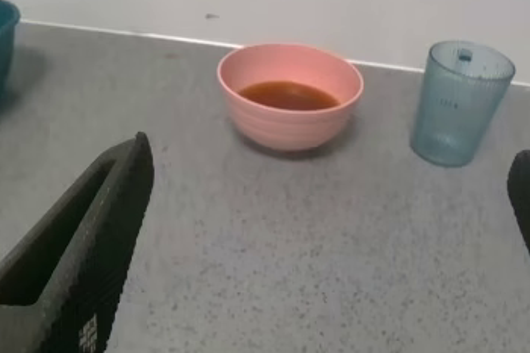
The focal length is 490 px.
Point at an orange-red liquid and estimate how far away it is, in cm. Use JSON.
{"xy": [291, 96], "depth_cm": 55.9}
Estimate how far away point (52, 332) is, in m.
0.073
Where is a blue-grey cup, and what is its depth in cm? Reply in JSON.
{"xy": [461, 102], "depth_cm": 46.9}
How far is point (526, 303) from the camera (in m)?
0.389
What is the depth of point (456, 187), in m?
0.498
